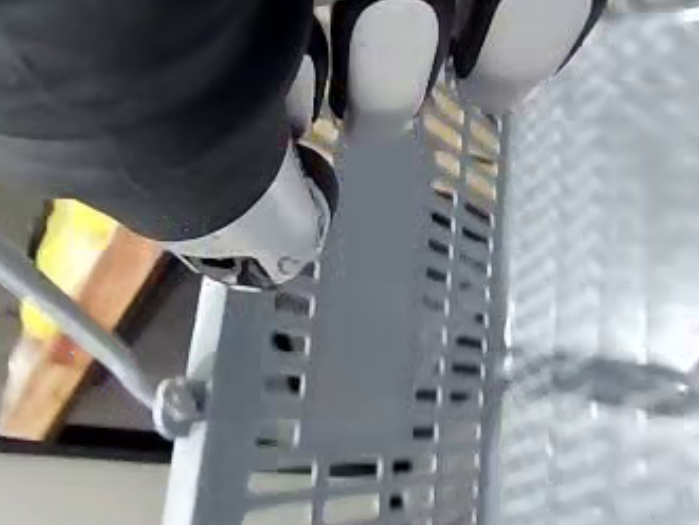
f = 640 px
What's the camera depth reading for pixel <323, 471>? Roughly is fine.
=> Depth: 22 cm.
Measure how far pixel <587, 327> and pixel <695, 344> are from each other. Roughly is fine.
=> The distance is about 4 cm.
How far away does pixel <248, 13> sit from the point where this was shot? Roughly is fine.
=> Pixel <248, 13> sits about 6 cm away.
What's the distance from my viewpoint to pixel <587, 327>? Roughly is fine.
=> The camera is 31 cm from pixel <587, 327>.
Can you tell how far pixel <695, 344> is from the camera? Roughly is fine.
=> Somewhere near 28 cm.
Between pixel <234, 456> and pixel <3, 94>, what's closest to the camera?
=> That's pixel <3, 94>.
